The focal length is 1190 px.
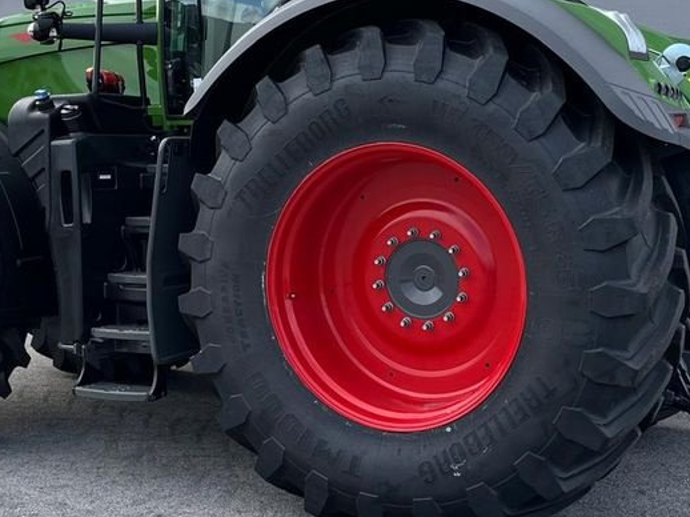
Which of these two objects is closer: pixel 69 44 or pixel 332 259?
pixel 332 259

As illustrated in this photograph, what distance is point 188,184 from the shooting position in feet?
13.8

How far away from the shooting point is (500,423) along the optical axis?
3456 mm

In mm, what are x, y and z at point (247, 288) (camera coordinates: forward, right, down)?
(3840, -315, 94)

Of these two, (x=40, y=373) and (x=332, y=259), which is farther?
(x=40, y=373)

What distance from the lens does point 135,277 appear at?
4311 millimetres

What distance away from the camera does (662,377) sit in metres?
3.43

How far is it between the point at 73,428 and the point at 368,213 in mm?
2051

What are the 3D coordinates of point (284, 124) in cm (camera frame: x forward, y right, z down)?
(376, -19, -43)

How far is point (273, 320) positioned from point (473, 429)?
741 millimetres

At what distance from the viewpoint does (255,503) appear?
4.13 meters

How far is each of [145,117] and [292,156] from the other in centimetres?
123

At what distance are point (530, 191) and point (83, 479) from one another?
6.83 ft

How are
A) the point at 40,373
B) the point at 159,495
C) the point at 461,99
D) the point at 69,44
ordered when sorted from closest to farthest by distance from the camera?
1. the point at 461,99
2. the point at 159,495
3. the point at 69,44
4. the point at 40,373

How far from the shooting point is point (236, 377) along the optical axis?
385 centimetres

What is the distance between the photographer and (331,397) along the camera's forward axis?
3.79m

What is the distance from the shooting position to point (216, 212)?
3870mm

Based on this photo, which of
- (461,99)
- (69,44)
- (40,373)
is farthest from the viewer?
(40,373)

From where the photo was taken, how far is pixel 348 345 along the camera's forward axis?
13.0 ft

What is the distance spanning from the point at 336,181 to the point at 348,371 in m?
0.62

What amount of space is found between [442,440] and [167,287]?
44.2 inches

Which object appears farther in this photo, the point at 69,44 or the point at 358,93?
the point at 69,44

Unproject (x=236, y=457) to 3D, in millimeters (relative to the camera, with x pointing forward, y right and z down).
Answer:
(4768, -430, 784)
